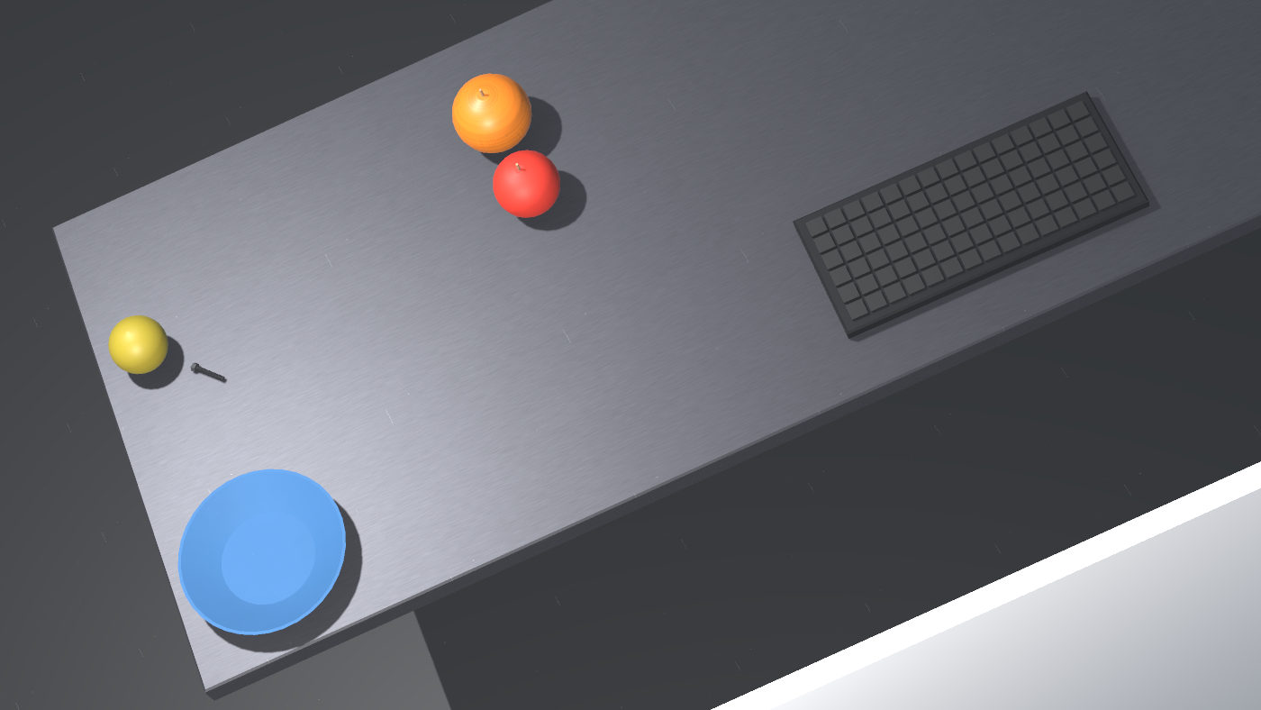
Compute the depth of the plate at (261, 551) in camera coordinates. The camera is 2.34 m from the plate at (261, 551).
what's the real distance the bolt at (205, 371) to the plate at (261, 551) Somewhere around 0.20 m.
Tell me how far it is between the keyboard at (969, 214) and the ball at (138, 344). 0.79 m
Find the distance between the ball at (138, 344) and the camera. The camera is 2.40 m from the ball at (138, 344).
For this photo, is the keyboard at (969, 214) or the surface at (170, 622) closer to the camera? I'd say the keyboard at (969, 214).
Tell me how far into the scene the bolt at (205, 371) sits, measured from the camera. Looks like 2.43 m.
